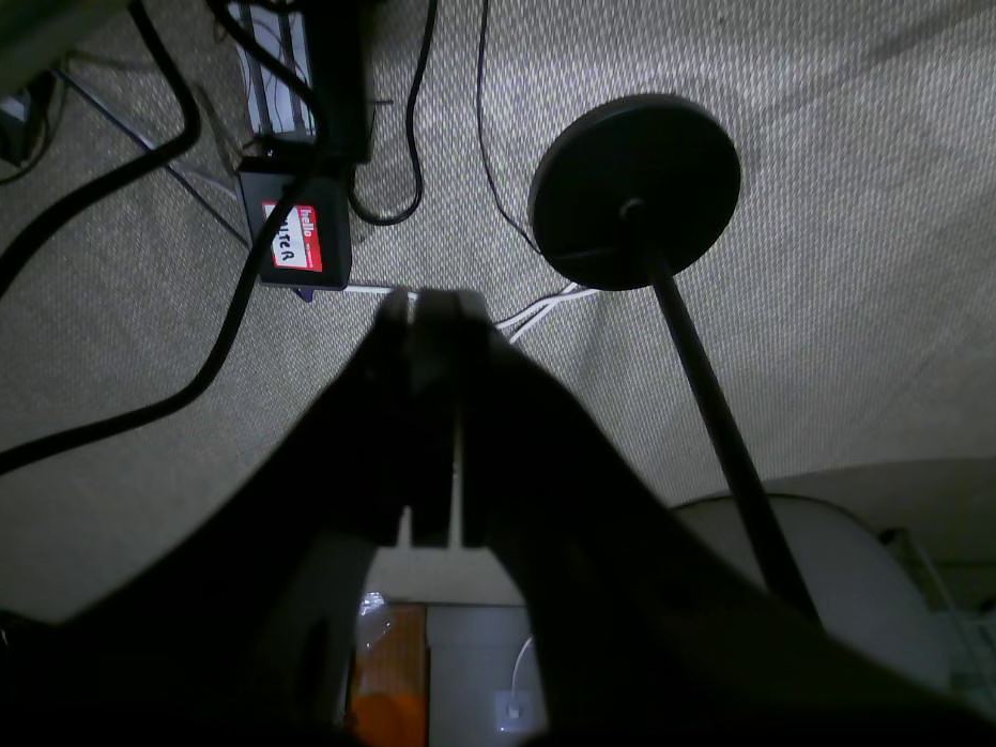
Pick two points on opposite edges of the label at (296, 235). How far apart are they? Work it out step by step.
True span ≈ 6.8 cm
Endpoints: (296, 204), (296, 269)
Apparent span = 269 - 204 = 65 px
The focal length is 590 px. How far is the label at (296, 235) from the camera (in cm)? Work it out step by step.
Distance = focal length * true span / apparent span = 590 * 6.8 / 65 = 61.7 cm
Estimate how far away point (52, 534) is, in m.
1.27
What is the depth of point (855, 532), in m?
1.14
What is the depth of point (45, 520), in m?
1.23
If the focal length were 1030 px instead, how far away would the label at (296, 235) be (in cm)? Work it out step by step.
Distance = focal length * true span / apparent span = 1030 * 6.8 / 65 = 107.8 cm
